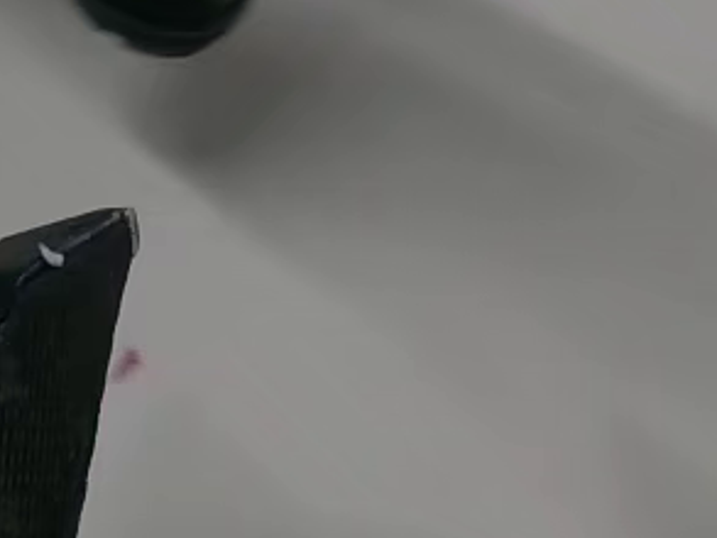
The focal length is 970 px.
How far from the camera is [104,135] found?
21.7 centimetres

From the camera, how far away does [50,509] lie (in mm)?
80

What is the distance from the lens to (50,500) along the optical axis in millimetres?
80

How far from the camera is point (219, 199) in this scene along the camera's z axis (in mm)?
210

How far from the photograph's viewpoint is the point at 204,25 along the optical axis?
0.571 ft

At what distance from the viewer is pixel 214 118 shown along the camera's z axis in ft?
0.73

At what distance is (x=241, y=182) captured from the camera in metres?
0.21

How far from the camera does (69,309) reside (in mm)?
85
